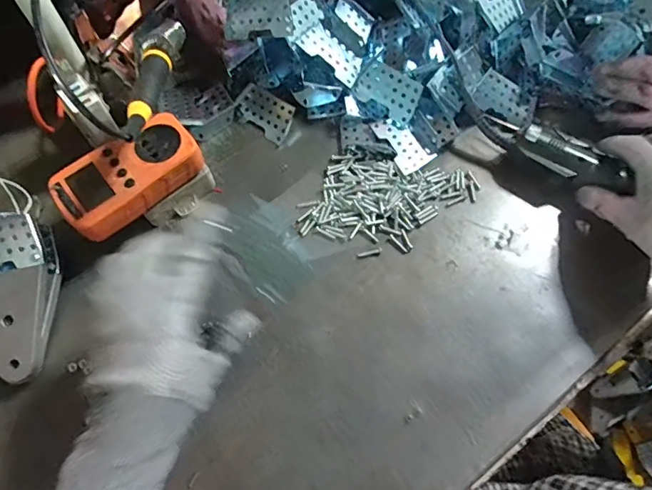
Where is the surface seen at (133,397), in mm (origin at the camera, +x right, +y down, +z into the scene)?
(-110, 87, 270)

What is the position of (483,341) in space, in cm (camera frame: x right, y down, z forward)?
(14.1, 8.6, 42.2)

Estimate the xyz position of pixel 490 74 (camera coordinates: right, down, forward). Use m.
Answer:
(0.182, -0.188, 0.523)

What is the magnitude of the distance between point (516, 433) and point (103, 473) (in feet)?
1.016

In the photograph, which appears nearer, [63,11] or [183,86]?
[63,11]

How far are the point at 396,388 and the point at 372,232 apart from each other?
14.8 centimetres

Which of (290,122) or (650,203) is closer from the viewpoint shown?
(650,203)

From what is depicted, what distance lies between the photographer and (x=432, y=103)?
502 mm

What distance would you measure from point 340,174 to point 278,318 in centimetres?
16.6

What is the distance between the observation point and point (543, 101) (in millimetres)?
541

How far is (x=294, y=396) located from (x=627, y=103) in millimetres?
451

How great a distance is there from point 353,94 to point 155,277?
31.7cm

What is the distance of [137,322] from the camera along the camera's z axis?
28.0cm

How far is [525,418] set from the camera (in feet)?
1.295

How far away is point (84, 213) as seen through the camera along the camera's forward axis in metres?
0.401

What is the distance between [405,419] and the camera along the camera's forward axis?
1.298 feet

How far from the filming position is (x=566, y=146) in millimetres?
476

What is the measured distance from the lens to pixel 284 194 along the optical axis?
49.0cm

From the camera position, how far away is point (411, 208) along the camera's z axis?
0.472 m

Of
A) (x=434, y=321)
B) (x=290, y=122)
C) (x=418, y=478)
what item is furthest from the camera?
(x=290, y=122)

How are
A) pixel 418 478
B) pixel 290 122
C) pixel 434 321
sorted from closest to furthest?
pixel 418 478 → pixel 434 321 → pixel 290 122

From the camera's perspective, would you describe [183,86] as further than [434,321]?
Yes

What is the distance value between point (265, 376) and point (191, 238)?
15.0cm
